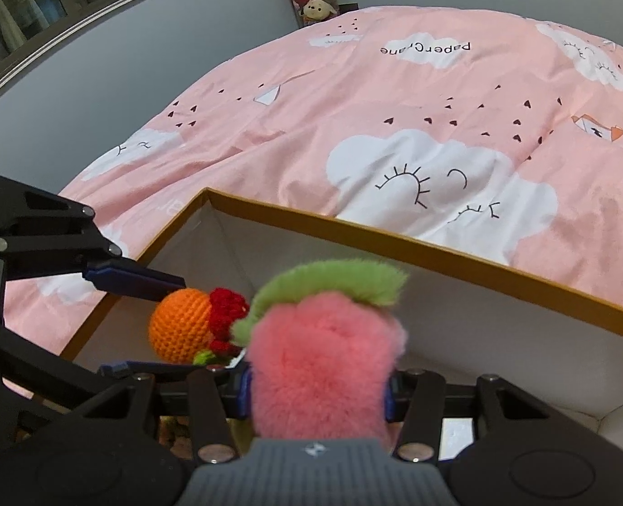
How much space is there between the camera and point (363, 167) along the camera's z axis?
1.054 feet

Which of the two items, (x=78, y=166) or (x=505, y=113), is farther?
(x=78, y=166)

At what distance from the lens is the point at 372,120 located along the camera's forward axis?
0.349 metres

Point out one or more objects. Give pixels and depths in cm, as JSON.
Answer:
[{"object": "pink plush toy", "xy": [323, 368], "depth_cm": 9.9}, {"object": "orange crochet ball", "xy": [179, 326], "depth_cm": 15.1}]

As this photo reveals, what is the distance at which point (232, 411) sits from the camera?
0.091m

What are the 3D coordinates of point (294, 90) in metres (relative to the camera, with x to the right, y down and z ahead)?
(-0.026, -0.253, 0.485)

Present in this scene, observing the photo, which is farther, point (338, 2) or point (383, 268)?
point (338, 2)

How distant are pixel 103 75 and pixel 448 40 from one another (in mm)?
1276

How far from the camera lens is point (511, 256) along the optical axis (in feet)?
0.783

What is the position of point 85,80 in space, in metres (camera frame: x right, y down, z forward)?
(-0.895, -0.707, 1.003)

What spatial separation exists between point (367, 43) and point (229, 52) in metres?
1.266

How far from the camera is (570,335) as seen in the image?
0.124 meters

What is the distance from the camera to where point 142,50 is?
114.8 cm

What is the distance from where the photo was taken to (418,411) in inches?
2.89

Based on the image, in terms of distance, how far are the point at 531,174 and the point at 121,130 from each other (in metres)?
1.460

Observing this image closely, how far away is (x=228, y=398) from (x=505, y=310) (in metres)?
0.126

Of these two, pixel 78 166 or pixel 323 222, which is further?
pixel 78 166

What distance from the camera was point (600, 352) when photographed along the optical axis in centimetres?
11.7
